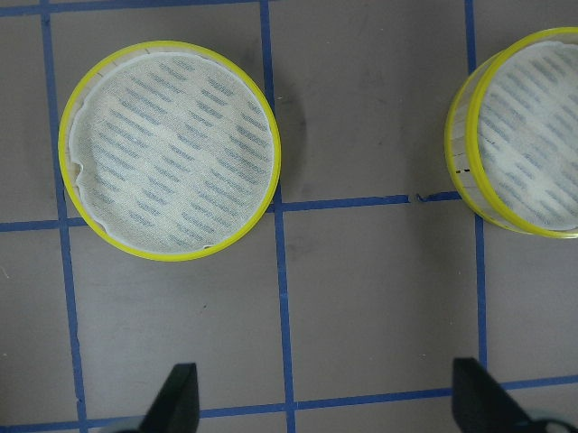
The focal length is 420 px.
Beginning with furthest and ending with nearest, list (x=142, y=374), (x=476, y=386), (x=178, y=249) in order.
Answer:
(x=142, y=374)
(x=178, y=249)
(x=476, y=386)

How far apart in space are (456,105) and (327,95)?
0.146 metres

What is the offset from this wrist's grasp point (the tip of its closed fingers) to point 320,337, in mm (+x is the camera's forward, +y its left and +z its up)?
(337, -20, -88)

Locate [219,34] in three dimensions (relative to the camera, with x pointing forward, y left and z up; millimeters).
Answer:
(469, 85, 202)

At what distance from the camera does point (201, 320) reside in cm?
48.9

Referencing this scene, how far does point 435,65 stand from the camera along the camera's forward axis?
1.587 ft

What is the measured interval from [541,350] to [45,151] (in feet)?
2.075

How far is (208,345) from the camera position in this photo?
491mm

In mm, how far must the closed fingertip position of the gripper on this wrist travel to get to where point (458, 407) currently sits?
49

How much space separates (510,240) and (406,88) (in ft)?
0.723

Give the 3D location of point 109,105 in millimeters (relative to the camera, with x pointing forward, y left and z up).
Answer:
(437, 194, 114)

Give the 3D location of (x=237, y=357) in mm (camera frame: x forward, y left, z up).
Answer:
(494, 68, -171)

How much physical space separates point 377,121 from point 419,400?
340 millimetres

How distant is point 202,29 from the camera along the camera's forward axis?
467 mm

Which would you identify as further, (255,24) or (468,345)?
(468,345)

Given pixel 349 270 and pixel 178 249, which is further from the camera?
pixel 349 270

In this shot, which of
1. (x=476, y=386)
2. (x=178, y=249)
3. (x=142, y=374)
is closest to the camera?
(x=476, y=386)

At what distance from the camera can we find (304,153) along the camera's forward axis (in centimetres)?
48.2

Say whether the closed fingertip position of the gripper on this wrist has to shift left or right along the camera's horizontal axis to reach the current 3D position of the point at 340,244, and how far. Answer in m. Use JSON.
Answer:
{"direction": "right", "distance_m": 0.044}

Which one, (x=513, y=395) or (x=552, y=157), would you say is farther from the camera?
(x=513, y=395)

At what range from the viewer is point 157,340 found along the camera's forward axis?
488 mm

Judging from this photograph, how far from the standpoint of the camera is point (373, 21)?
0.476 m

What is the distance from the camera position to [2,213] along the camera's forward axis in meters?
0.470

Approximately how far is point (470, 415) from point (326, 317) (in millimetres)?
370

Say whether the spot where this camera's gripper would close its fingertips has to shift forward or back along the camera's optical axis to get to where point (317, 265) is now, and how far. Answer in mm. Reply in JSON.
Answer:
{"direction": "forward", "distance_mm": 332}

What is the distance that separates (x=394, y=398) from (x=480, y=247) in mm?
210

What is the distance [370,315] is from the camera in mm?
498
